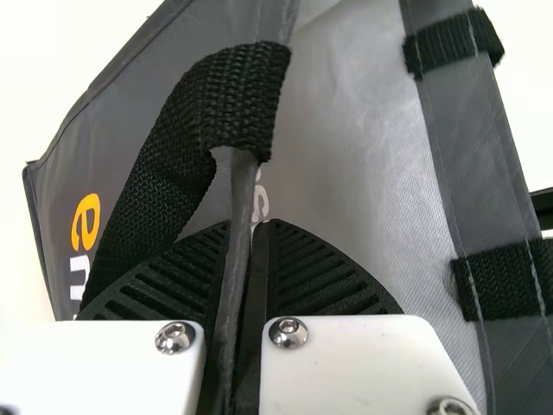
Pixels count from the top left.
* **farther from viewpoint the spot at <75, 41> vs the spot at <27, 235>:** The spot at <75, 41>
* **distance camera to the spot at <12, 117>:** 0.382 meters
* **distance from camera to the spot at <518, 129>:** 0.362 meters
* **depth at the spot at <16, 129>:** 0.387 meters
